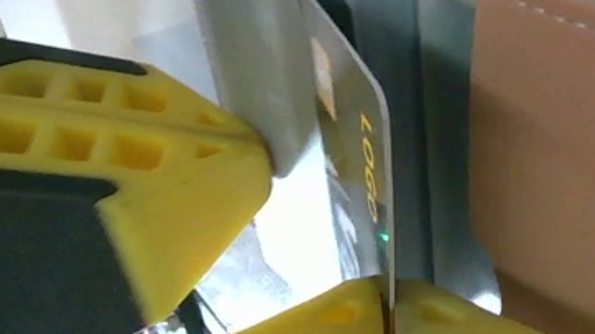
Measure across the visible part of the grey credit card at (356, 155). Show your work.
Real size ≈ 4.3 cm
Endpoints: (327, 14), (388, 302)
Size in pixels = √((388 − 327)² + (302 − 14)²) = 294 px
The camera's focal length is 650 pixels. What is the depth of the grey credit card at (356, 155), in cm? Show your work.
Depth = focal length × real size ÷ size in pixels = 650 × 4.3 ÷ 294 = 9.5 cm
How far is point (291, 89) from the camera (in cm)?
12.6
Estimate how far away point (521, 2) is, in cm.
8.3
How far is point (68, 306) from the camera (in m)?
0.12
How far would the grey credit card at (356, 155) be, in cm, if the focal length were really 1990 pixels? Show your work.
Depth = focal length × real size ÷ size in pixels = 1990 × 4.3 ÷ 294 = 29.1 cm
